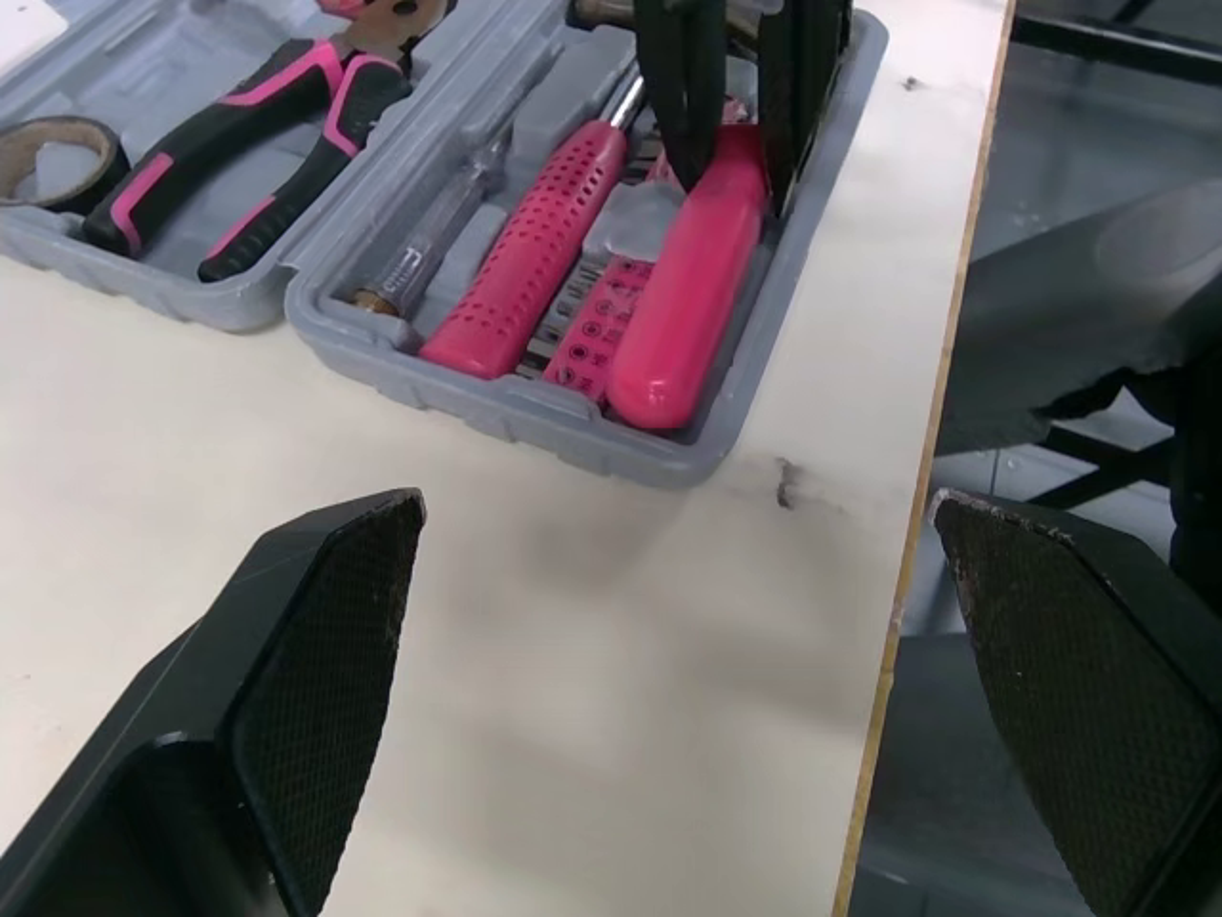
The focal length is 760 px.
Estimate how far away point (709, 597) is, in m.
0.177
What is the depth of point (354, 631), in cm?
7.8
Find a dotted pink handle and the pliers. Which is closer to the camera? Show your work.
Dotted pink handle: at (482, 339), depth ~ 19.2 cm
Pliers: at (354, 71), depth ~ 24.3 cm
Compare the depths: 19.2 < 24.3
Closer to the camera: dotted pink handle
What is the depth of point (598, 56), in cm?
25.6
